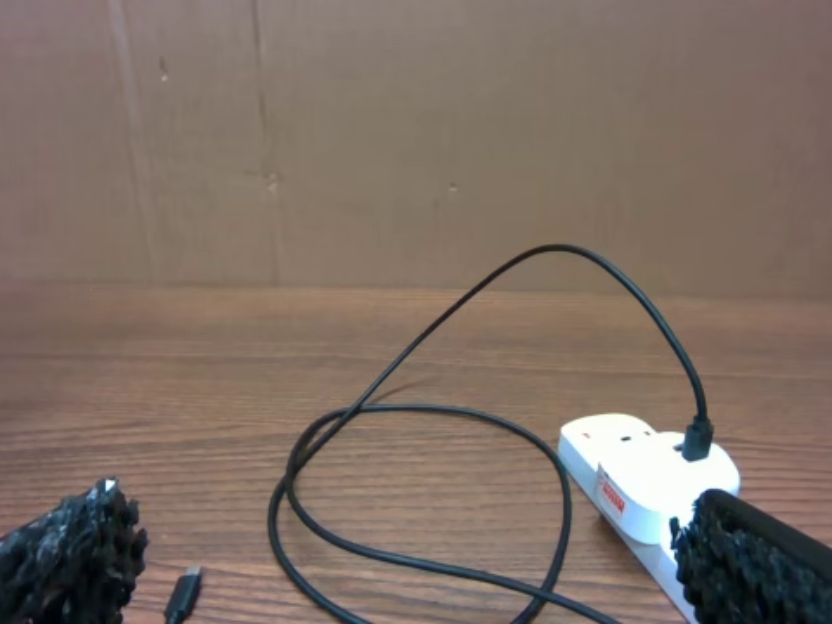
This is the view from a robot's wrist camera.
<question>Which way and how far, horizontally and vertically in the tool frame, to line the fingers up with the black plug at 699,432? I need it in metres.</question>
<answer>0.142 to the right, then 0.105 down</answer>
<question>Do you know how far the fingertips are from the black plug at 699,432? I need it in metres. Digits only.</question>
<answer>0.241</answer>
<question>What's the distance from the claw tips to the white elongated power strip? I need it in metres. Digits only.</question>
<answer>0.227</answer>
